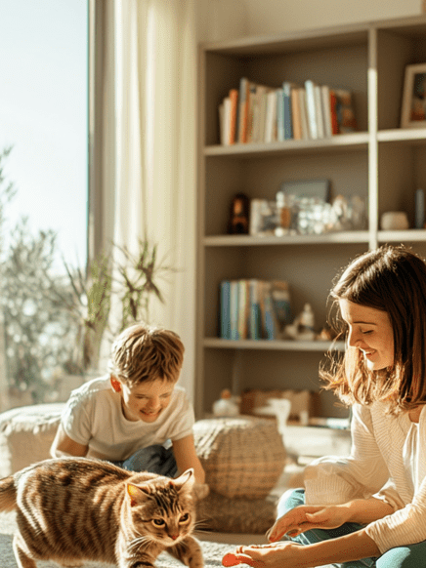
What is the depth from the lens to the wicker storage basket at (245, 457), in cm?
317.6
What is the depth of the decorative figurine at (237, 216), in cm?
533.6
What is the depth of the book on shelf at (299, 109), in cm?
500.8
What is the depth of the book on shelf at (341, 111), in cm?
499.2
